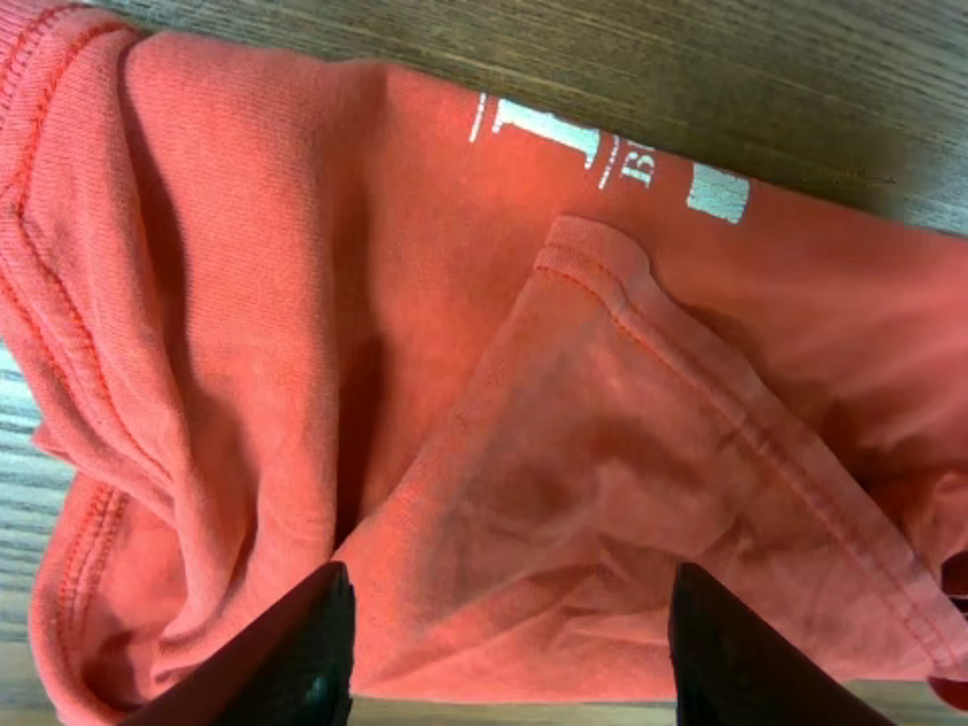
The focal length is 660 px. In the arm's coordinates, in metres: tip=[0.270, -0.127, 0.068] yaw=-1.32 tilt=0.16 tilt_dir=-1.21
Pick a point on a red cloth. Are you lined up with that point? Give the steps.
Red cloth: at (432, 341)
Spot straight below the gripper: (475, 415)
Error right in the image ~ -0.008 m
Error up in the image ~ 0.011 m
Image right, in the arm's axes = (cos(yaw), sin(yaw)) = (cos(-1.32), sin(-1.32)) = (0.248, -0.969)
Image up, in the arm's axes = (-sin(yaw), cos(yaw)) = (0.969, 0.248)
Move = error right * image right + error up * image up = -0.008 * (0.248, -0.969) + 0.011 * (0.969, 0.248) = (0.009, 0.010) m
Goal = tip + move = (0.270, -0.127) + (0.009, 0.010) = (0.279, -0.117) m
Length of the move = sqrt(0.009**2 + 0.010**2) = 0.013 m
Lined up (within 0.02 m)? 0.013 < 0.02, so yes
